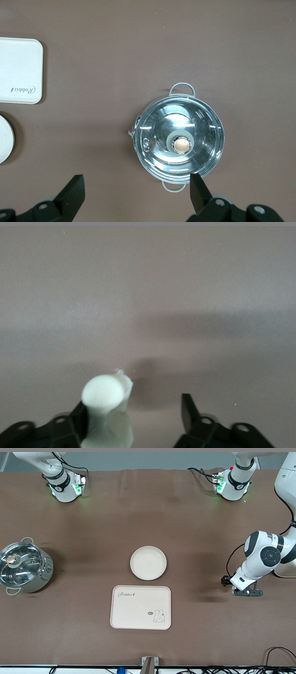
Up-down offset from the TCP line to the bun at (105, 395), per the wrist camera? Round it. up 1 inch
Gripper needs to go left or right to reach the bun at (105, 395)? left
